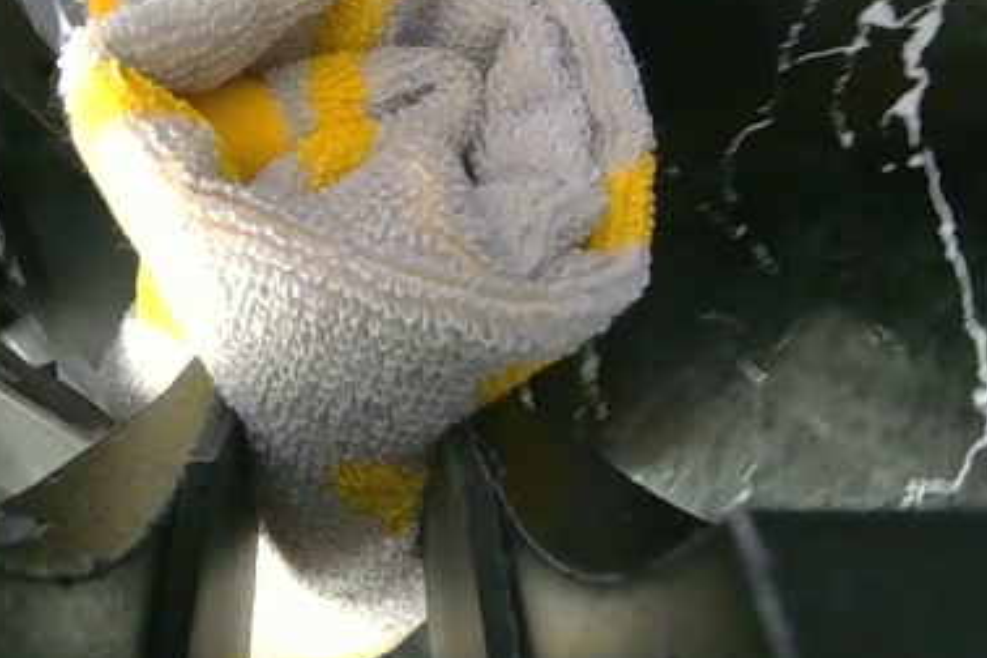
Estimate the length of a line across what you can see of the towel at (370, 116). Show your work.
Physical size ≈ 6.7 cm
Edge pixels: (82, 161), (639, 75)
Apparent size = √((639 − 82)² + (161 − 75)²) = 564 px
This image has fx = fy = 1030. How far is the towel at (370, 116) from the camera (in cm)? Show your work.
Depth = focal length × physical size / apparent size = 1030 × 6.7 / 564 = 12.2 cm
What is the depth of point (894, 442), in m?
0.134
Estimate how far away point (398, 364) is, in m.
0.103
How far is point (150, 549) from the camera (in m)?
0.067
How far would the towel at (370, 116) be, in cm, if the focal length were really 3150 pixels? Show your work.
Depth = focal length × physical size / apparent size = 3150 × 6.7 / 564 = 37.4 cm
